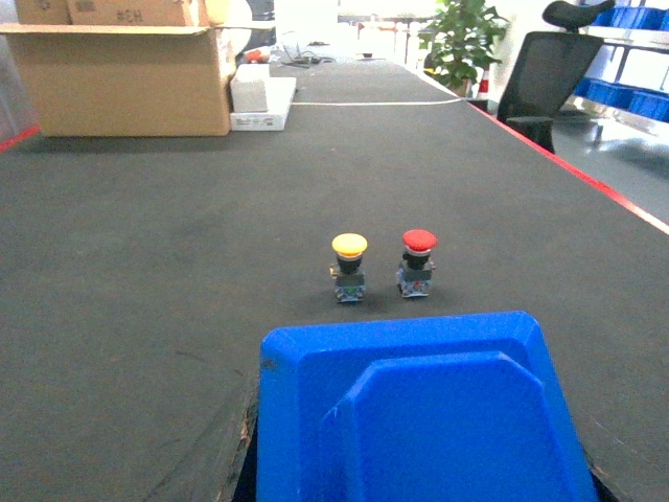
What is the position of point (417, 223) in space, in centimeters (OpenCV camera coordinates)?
(12.1, -6.4, 69.2)

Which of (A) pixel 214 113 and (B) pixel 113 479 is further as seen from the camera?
(A) pixel 214 113

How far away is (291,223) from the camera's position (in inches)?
27.08

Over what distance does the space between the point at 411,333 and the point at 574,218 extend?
30.21 inches

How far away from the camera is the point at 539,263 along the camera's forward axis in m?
0.595

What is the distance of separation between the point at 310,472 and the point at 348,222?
0.642m

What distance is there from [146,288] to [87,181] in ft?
1.406

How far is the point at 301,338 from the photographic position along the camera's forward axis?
6.9cm

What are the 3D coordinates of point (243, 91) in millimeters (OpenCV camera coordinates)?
(-254, -434, 1070)

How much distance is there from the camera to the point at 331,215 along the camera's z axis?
0.713 metres

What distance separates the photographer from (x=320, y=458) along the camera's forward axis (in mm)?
61

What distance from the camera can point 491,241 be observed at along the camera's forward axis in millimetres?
649

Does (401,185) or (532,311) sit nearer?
(532,311)

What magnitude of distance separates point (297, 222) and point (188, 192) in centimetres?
24.1

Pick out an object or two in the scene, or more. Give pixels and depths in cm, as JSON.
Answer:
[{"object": "black belt", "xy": [157, 261], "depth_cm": 58.6}]

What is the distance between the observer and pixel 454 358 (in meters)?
0.065

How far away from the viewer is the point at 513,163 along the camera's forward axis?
0.948 meters

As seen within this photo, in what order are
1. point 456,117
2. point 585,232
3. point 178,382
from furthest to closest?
point 456,117, point 585,232, point 178,382
